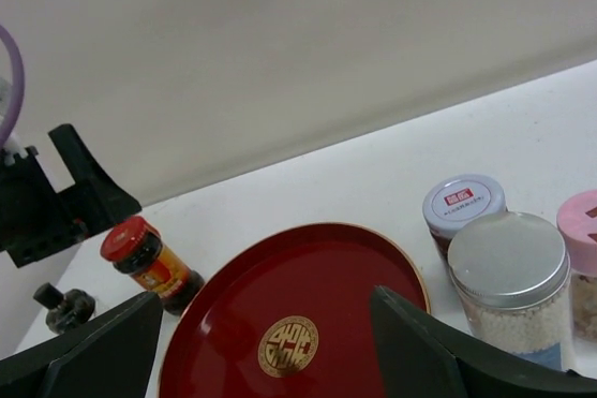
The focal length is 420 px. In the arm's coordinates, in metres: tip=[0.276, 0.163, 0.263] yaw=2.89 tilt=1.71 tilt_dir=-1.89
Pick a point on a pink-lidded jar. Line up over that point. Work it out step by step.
Pink-lidded jar: at (590, 216)
Where the gripper would land: below the image
Error right in the image ≈ 0.151 m
Error up in the image ≈ 0.106 m
Image right, in the arm's axes = (cos(yaw), sin(yaw)) = (cos(2.89), sin(2.89)) = (-0.969, 0.249)
Image up, in the arm's axes = (-sin(yaw), cos(yaw)) = (-0.249, -0.969)
Move = error right × image right + error up × image up = 0.151 × (-0.969, 0.249) + 0.106 × (-0.249, -0.969) = (-0.173, -0.065) m
Target = tip + move = (0.276, 0.163) + (-0.173, -0.065) = (0.103, 0.098) m
Distance to move = √((-0.173)² + (-0.065)²) = 0.185 m
Lined up to begin with (within 0.02 m)? 0.185 ≥ 0.02, so no
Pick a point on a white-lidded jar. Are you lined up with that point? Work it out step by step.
White-lidded jar: at (508, 261)
Where the gripper would land: below the image
Error right in the image ≈ 0.090 m
Error up in the image ≈ 0.058 m
Image right, in the arm's axes = (cos(yaw), sin(yaw)) = (cos(2.89), sin(2.89)) = (-0.969, 0.249)
Image up, in the arm's axes = (-sin(yaw), cos(yaw)) = (-0.249, -0.969)
Move = error right × image right + error up × image up = 0.090 × (-0.969, 0.249) + 0.058 × (-0.249, -0.969) = (-0.102, -0.034) m
Target = tip + move = (0.276, 0.163) + (-0.102, -0.034) = (0.174, 0.129) m
Distance to move = √((-0.102)² + (-0.034)²) = 0.108 m
Lined up (within 0.02 m)? 0.108 ≥ 0.02, so no
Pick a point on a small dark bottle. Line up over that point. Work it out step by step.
Small dark bottle: at (70, 309)
Where the gripper would land: below the image
Error right in the image ≈ -0.346 m
Error up in the image ≈ 0.226 m
Image right, in the arm's axes = (cos(yaw), sin(yaw)) = (cos(2.89), sin(2.89)) = (-0.969, 0.249)
Image up, in the arm's axes = (-sin(yaw), cos(yaw)) = (-0.249, -0.969)
Move = error right × image right + error up × image up = -0.346 × (-0.969, 0.249) + 0.226 × (-0.249, -0.969) = (0.279, -0.305) m
Target = tip + move = (0.276, 0.163) + (0.279, -0.305) = (0.555, -0.142) m
Distance to move = √(0.279² + (-0.305)²) = 0.413 m
Lined up to begin with (within 0.02 m)? 0.413 ≥ 0.02, so no
